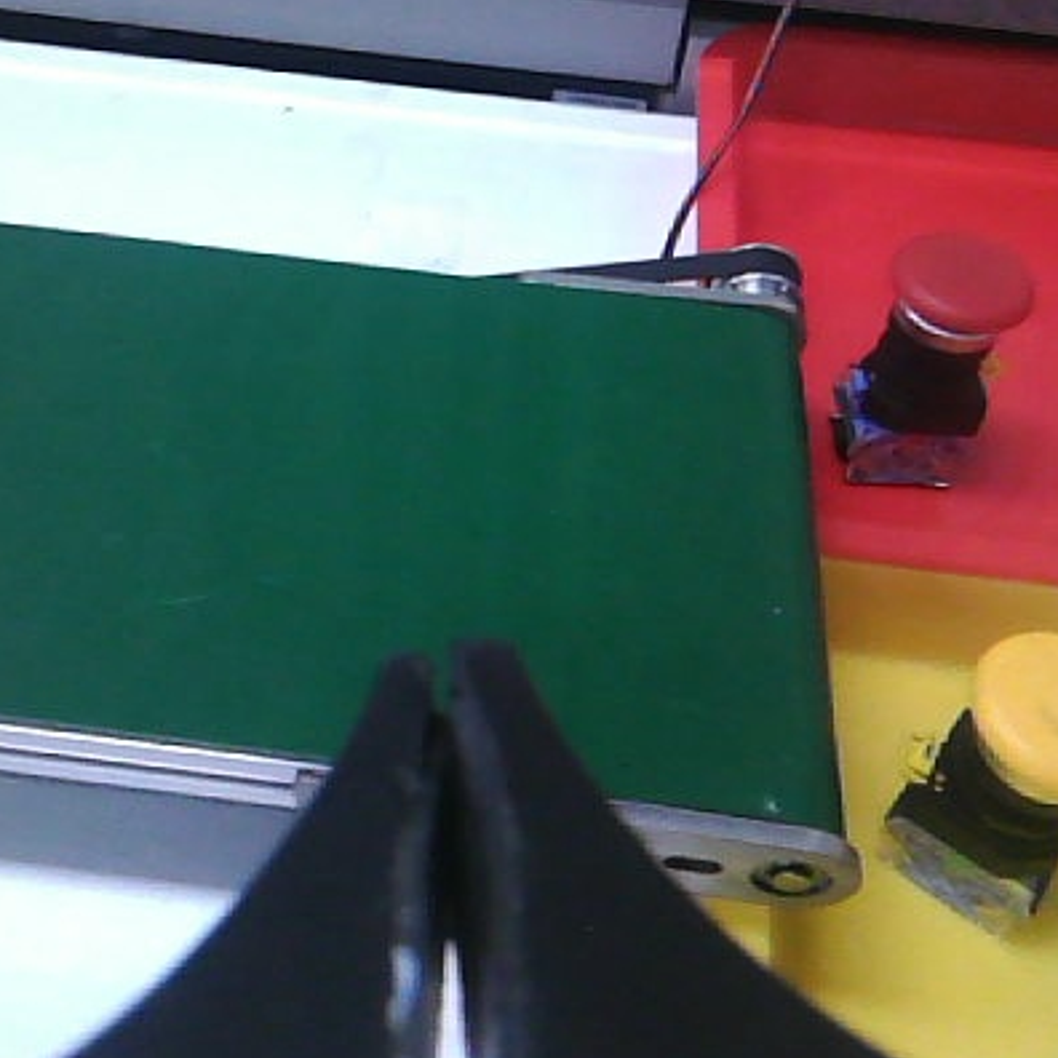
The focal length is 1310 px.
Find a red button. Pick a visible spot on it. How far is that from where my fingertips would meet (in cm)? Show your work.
Where the fingertips would meet: at (468, 755), depth ≈ 11.7 cm
Red button: at (963, 284), depth ≈ 35.7 cm
Ahead = object depth - fingertip depth = 35.7 - 11.7 = 24.0 cm
Right of the fingertips ≈ 14.0 cm
Down from the fingertips ≈ -6.2 cm
Total distance = √(ahead² + right² + down²) = √(24.0² + 14.0² + (-6.2)²) = 28.5 cm
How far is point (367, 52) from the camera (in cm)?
54.8
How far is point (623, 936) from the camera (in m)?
0.07
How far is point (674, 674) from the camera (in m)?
0.28
